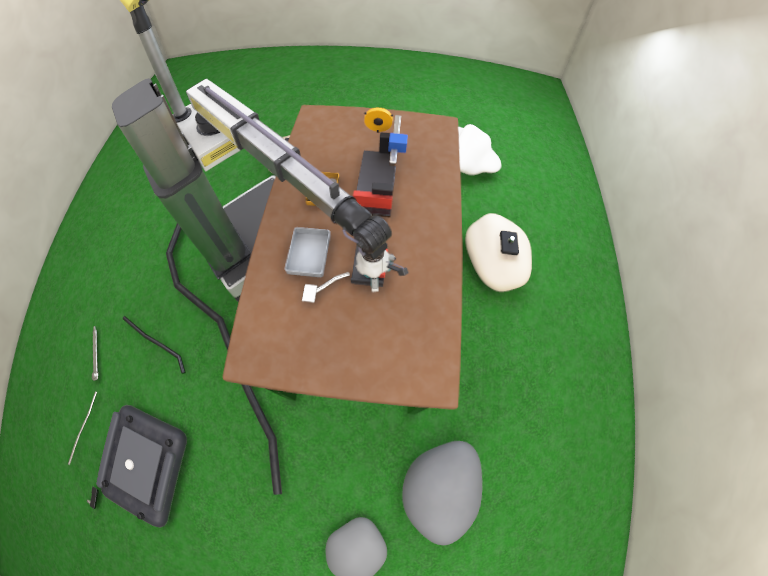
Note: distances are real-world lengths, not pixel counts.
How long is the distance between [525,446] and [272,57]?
373.9 centimetres

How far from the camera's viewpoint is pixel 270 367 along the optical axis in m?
1.004

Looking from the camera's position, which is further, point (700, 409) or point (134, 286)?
point (134, 286)

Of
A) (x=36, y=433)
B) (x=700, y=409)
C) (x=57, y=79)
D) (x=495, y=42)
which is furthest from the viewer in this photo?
(x=495, y=42)

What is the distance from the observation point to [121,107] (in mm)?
858

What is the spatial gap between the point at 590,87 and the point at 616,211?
1.200 meters

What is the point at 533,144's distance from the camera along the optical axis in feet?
8.211

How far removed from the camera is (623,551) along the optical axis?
1.378 m

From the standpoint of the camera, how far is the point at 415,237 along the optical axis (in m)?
1.193

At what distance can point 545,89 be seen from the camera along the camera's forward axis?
2.848m

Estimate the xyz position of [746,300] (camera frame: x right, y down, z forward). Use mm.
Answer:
(1569, 54, 1006)

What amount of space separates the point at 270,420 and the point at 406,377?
3.281 ft

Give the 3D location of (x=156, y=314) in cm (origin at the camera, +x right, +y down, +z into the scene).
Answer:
(-134.9, 15.7, 185.4)

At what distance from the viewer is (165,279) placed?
76.55 inches

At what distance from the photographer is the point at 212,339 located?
181.8 cm

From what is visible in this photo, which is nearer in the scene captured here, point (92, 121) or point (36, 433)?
point (36, 433)

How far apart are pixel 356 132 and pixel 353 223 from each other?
2.393 ft

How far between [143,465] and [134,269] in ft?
4.045

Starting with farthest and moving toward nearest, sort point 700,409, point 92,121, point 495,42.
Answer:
point 495,42 → point 92,121 → point 700,409

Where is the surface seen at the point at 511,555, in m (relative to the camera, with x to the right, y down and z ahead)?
(0.651, 1.365, 1.418)

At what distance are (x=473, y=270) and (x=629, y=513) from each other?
5.810 feet

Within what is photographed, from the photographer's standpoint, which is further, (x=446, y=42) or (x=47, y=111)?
(x=446, y=42)

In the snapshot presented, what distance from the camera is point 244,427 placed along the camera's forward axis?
1.646 metres
